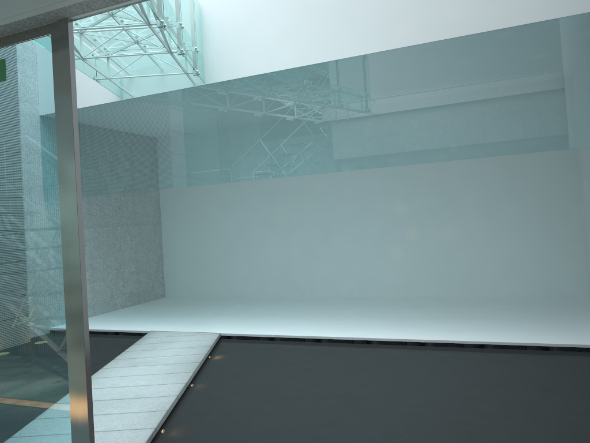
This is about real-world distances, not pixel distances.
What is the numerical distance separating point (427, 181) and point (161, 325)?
3.85m

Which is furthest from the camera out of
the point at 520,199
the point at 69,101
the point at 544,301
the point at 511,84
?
the point at 520,199

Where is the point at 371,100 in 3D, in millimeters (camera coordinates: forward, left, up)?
(4768, -718, 967)

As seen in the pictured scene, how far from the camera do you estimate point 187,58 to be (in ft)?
15.2

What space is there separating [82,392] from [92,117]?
4.65m

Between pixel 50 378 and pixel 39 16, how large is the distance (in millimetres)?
1505

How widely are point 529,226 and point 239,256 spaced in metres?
4.11

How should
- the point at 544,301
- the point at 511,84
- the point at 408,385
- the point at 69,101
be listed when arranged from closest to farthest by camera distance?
the point at 69,101
the point at 408,385
the point at 511,84
the point at 544,301

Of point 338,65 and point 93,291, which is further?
point 93,291

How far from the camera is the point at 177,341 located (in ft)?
16.9

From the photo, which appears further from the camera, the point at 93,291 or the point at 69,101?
the point at 93,291

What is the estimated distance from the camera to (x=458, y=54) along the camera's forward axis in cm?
447

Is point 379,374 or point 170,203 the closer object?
point 379,374

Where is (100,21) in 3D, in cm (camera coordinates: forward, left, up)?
(427, 162, 152)

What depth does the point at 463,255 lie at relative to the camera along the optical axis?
21.8ft

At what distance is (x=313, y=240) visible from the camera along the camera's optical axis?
7.44 m

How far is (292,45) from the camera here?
5.07m

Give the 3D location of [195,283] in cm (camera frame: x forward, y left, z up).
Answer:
(822, 161, -128)

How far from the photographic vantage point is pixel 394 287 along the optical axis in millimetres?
6981

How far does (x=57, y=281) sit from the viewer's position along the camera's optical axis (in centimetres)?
214

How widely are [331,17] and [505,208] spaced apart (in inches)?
131

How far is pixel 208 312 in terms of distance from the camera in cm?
672

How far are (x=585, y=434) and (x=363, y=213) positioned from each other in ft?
15.3
